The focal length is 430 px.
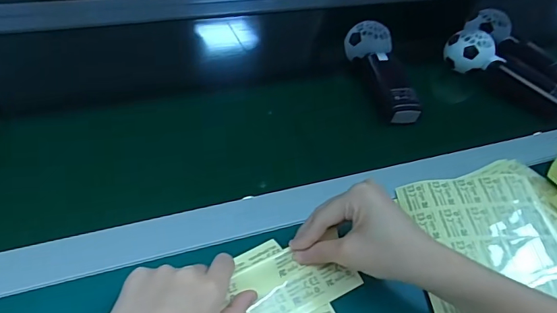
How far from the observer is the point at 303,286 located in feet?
1.178

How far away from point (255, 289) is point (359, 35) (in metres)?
0.396

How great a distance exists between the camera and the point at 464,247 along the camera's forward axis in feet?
1.313

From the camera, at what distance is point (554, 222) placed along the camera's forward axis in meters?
0.431

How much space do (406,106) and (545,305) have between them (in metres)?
0.266

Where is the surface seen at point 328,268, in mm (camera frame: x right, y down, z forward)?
(42, 95, 376)

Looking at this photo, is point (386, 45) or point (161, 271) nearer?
point (161, 271)

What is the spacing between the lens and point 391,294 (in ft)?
1.248

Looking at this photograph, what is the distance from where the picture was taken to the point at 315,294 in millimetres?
358

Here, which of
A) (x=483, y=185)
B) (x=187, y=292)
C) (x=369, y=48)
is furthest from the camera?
(x=369, y=48)

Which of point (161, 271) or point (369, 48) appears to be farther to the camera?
point (369, 48)

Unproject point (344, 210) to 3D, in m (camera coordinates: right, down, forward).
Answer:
(0.049, 0.041, 0.335)

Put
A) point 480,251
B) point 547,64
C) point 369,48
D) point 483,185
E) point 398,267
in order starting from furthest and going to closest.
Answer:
point 547,64 → point 369,48 → point 483,185 → point 480,251 → point 398,267

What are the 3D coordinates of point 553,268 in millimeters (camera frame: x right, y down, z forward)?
(236, 96, 404)

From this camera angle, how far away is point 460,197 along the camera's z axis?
435 millimetres

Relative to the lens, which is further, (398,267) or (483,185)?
(483,185)

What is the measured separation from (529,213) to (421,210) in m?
0.100

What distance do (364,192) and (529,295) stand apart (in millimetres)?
129

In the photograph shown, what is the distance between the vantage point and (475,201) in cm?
43.2

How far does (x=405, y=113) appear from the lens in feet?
1.738

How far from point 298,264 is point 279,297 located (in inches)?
1.28

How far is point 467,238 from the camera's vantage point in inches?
15.92

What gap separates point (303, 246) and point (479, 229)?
0.168m
